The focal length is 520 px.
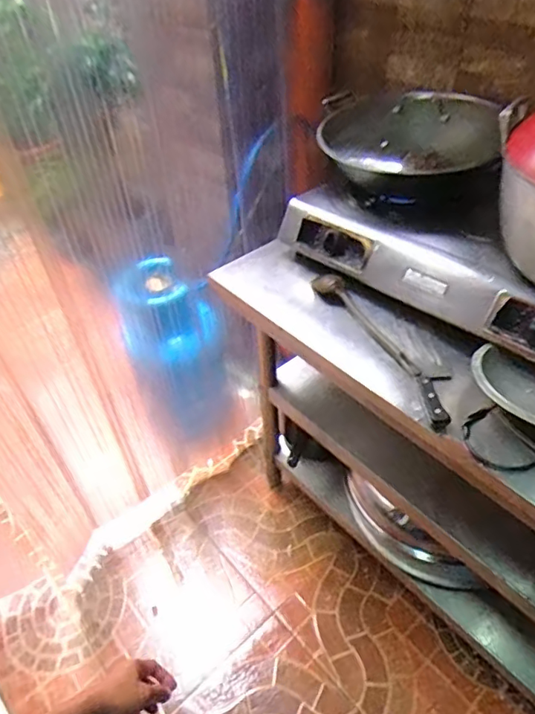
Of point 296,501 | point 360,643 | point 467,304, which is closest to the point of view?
point 467,304

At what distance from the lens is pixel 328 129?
3.526 feet

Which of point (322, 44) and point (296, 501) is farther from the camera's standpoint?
point (296, 501)

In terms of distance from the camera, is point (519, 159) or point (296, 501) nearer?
point (519, 159)

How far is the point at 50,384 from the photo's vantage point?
3.944 ft

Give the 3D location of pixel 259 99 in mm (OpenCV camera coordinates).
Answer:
(-18, -605, 1220)

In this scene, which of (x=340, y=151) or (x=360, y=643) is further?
(x=360, y=643)

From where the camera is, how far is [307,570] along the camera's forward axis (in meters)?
1.384

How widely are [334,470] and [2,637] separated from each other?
931mm

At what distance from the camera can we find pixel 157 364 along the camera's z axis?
1412 millimetres

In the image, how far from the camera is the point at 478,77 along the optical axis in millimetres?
1122

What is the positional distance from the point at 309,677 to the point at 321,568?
0.827 feet

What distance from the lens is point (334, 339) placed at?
3.121ft

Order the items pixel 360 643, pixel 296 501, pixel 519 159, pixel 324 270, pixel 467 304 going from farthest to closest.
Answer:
pixel 296 501, pixel 360 643, pixel 324 270, pixel 467 304, pixel 519 159

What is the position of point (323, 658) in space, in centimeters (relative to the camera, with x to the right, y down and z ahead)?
(13.4, 72.1, 124.2)

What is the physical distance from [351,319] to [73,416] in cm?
75.2

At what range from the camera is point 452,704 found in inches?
45.76

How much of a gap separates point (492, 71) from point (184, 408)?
111.7 cm

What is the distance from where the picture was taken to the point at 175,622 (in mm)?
1325

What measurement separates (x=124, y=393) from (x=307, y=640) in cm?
77.7

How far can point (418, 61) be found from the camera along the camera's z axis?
1.177m

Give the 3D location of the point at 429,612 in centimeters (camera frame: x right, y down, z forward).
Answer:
(39.8, 62.8, 127.7)

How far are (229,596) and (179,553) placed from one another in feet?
0.595
